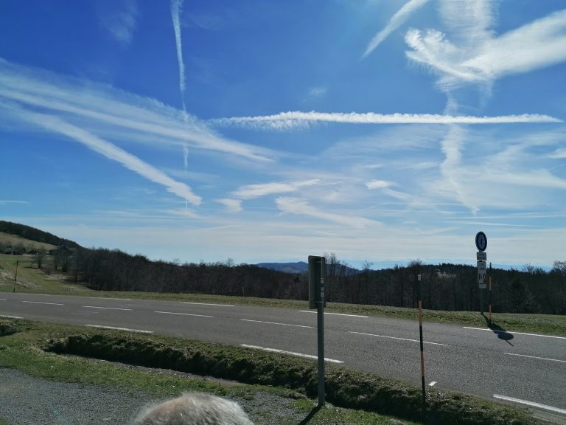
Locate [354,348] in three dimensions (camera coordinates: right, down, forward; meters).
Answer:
(1.73, 3.28, 10.72)

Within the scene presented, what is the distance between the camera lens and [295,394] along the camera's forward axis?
7.41 m

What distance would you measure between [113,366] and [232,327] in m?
4.44

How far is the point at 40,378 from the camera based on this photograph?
814 centimetres

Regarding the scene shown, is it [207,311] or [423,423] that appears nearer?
[423,423]

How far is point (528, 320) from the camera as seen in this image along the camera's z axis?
47.4 feet

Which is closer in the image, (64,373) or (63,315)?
(64,373)

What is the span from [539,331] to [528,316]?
3.94 m

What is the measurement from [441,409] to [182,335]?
8032mm

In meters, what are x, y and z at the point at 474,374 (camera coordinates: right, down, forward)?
(3.64, 3.06, 8.41)

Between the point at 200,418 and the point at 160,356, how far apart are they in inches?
401

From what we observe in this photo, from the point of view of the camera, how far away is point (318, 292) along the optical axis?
22.0 feet

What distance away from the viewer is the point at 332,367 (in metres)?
8.68

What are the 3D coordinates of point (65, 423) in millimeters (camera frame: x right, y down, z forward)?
(-2863, 2766, 5840)

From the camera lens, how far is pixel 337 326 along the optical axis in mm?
13906

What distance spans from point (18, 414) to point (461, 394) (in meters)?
6.51

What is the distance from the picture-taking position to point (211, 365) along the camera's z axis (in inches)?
388

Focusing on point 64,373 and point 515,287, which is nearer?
point 64,373

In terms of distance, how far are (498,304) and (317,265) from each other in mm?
65961

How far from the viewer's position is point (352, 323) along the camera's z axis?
47.2ft

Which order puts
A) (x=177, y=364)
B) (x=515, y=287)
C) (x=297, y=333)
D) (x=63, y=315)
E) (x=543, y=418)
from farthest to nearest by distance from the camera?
(x=515, y=287)
(x=63, y=315)
(x=297, y=333)
(x=177, y=364)
(x=543, y=418)

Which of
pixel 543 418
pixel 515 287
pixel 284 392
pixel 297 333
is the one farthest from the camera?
pixel 515 287

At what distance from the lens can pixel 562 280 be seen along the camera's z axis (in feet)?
210
